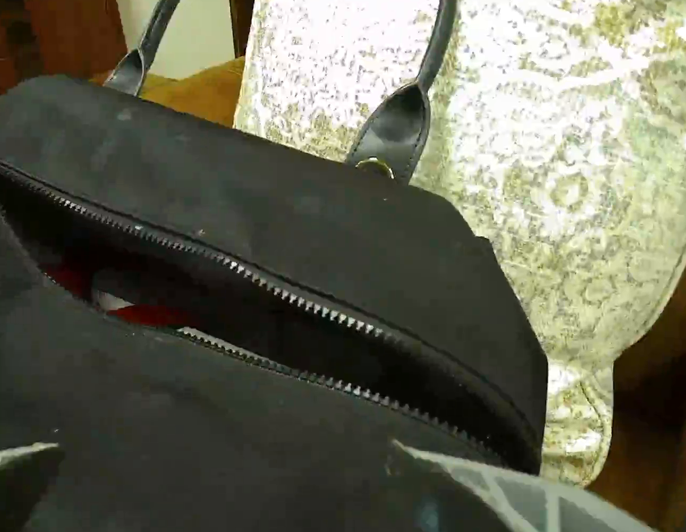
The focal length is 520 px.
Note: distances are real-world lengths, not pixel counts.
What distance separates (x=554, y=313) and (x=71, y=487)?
279 millimetres

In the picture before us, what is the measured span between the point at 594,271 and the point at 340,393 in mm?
196

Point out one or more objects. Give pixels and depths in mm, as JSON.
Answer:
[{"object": "zipper", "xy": [232, 267], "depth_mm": 201}]

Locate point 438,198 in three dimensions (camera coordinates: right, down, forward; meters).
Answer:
(0.043, -0.031, 0.245)

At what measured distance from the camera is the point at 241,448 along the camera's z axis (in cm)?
15.9

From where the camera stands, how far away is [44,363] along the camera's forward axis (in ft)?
0.560

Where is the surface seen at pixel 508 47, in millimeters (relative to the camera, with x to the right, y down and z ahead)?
(90, -117, 291)

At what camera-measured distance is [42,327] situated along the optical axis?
184 millimetres

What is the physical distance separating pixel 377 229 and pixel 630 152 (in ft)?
0.540

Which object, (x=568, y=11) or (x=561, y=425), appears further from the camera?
(x=561, y=425)

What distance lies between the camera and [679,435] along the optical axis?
47.0 cm

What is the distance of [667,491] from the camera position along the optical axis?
39.9cm

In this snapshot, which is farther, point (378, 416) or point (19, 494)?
point (378, 416)

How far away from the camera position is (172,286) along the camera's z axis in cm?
29.8

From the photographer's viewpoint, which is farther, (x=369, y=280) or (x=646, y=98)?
(x=646, y=98)

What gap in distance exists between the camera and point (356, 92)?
1.103ft

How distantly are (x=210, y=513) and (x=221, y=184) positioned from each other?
0.138m

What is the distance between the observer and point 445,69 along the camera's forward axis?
305 millimetres
